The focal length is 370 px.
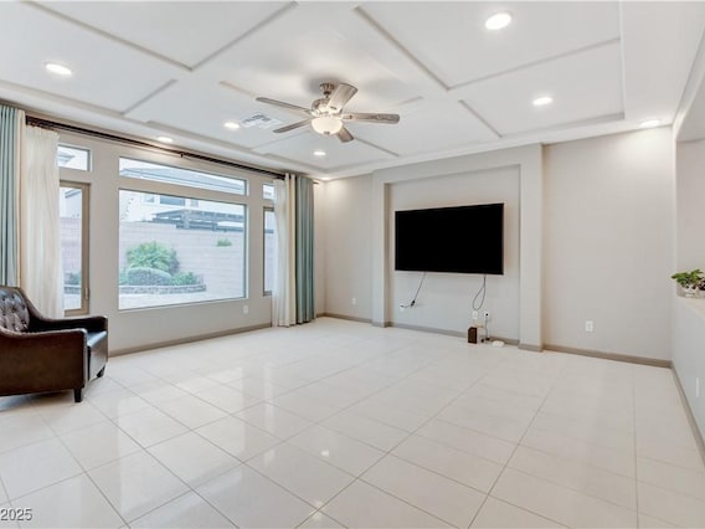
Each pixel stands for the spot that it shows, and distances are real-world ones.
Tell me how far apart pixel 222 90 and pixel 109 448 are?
292 cm

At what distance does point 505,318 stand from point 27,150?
5916mm

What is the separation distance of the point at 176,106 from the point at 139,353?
301 cm

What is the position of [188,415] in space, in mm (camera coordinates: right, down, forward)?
(-1289, 1184, 2958)

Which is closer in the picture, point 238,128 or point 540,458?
point 540,458

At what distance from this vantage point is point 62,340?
3.16 metres

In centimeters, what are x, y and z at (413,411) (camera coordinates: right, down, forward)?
(50, 119, 301)

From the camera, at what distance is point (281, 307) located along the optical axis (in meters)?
6.46

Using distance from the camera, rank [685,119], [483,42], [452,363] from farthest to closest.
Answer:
[452,363] > [685,119] > [483,42]

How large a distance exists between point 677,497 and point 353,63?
3380mm

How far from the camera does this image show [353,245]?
22.9ft

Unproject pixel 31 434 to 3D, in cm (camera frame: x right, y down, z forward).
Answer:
(-223, 118, 264)

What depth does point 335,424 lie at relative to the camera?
280 cm

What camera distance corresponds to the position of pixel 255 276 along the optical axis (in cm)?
619

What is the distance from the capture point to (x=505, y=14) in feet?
7.38

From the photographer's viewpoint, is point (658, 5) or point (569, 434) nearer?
point (658, 5)

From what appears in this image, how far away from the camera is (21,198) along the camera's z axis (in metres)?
3.79

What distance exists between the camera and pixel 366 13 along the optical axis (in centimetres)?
226

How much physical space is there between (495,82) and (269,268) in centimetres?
458

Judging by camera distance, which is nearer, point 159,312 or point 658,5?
point 658,5

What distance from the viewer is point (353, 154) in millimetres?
5505

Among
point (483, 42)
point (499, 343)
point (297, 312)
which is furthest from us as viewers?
point (297, 312)

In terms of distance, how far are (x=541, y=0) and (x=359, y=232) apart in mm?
4916
